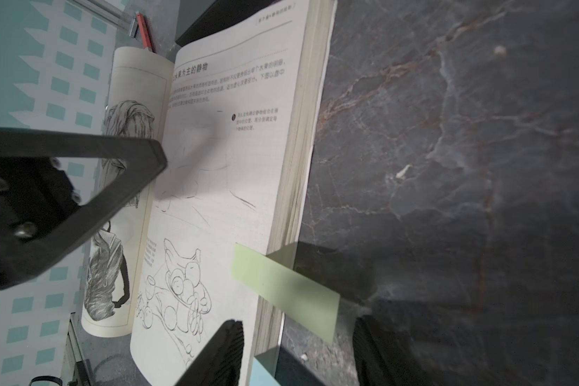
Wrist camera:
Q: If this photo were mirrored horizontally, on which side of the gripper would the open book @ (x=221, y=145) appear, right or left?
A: right
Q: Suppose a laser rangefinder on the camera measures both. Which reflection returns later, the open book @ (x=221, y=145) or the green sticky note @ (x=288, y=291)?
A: the open book
